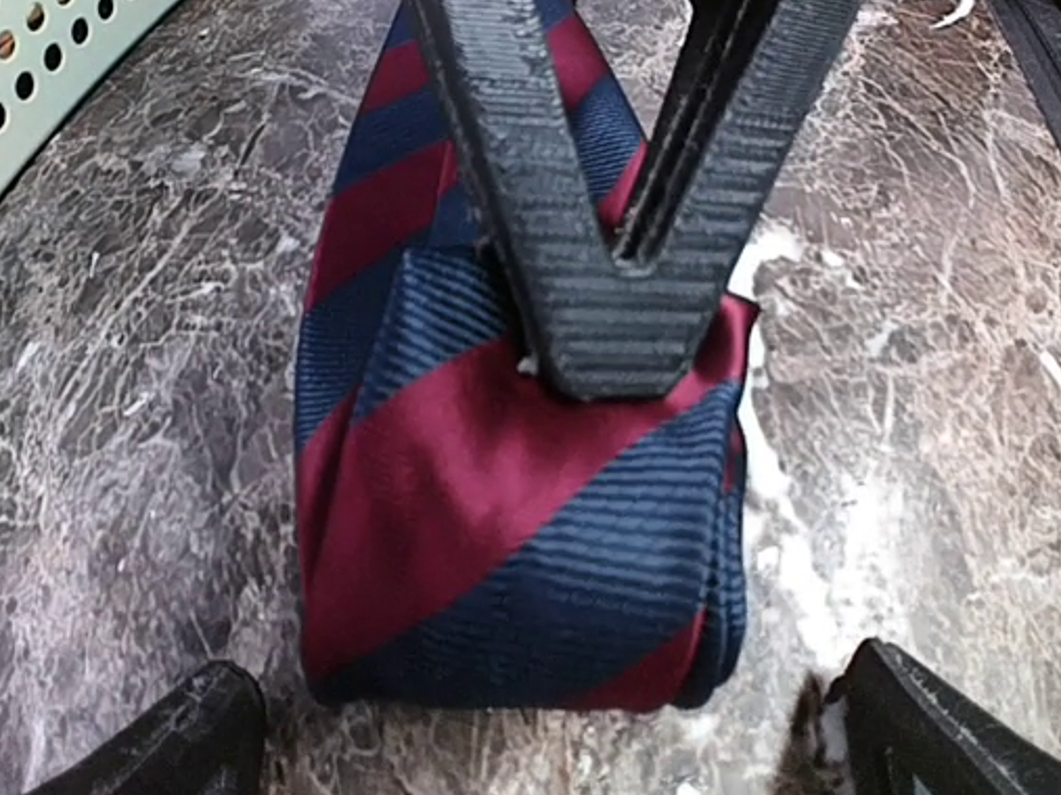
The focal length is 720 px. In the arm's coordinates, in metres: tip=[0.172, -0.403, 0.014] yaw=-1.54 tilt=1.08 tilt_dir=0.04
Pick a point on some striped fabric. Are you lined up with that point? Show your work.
Striped fabric: pixel (517, 544)
Where the gripper would land if it went straight down: (555, 703)
Offset right in the image: about -0.003 m
Offset up in the image: about 0.010 m
Image right, in the arm's axes = (cos(yaw), sin(yaw)) = (cos(-1.54), sin(-1.54)) = (0.031, -1.000)
Image up, in the arm's axes = (-sin(yaw), cos(yaw)) = (1.000, 0.031)
Move = offset right * image right + offset up * image up = -0.003 * (0.031, -1.000) + 0.010 * (1.000, 0.031) = (0.010, 0.003) m
New position = tip + move = (0.172, -0.403) + (0.010, 0.003) = (0.182, -0.400) m
Distance to move = sqrt(0.010^2 + 0.003^2) = 0.010 m
Lined up (within 0.02 m)? 0.010 < 0.02, so yes
